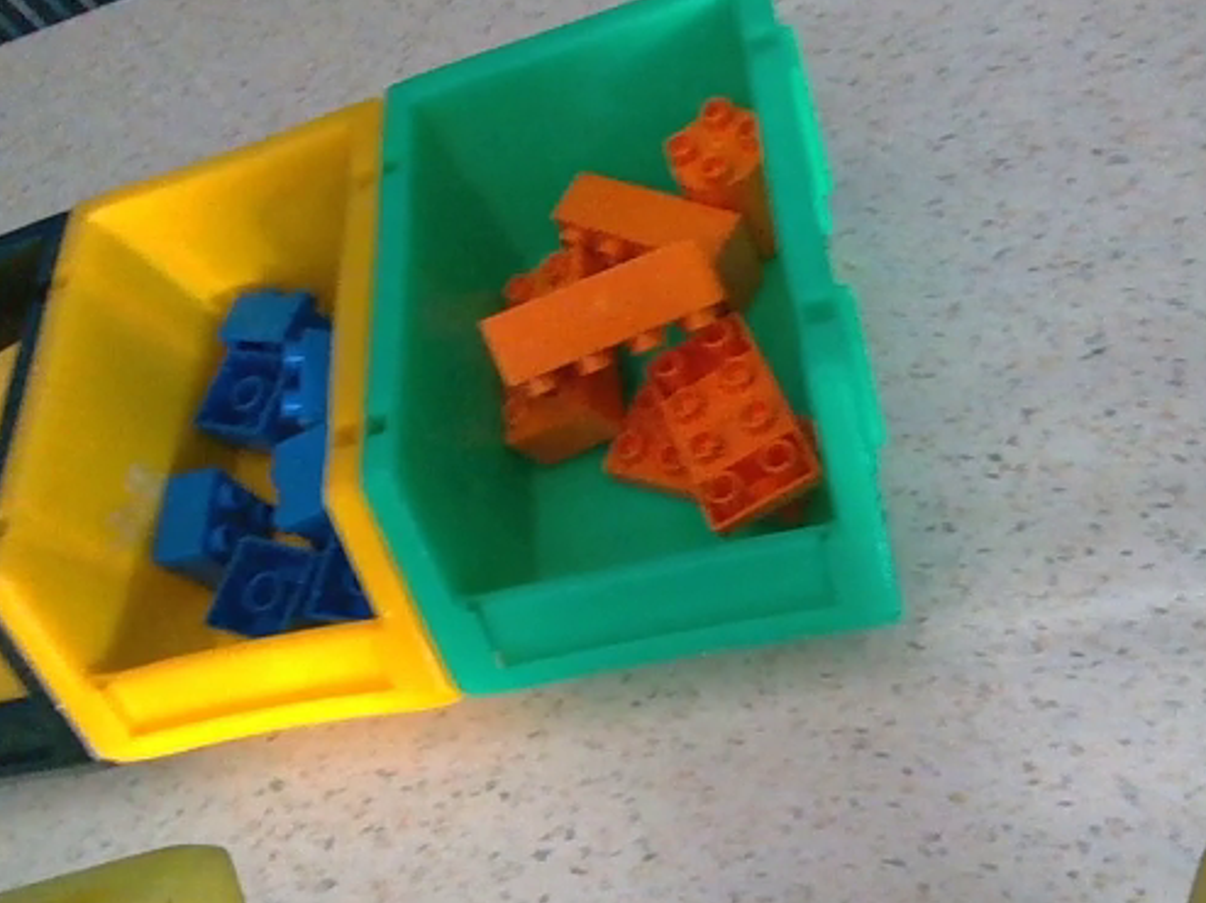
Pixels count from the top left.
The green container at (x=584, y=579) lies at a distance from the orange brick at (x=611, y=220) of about 0.13 meters.
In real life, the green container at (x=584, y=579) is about 0.18 meters long.
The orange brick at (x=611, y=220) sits 0.30 meters from the camera.
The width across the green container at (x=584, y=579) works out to 0.12 meters.
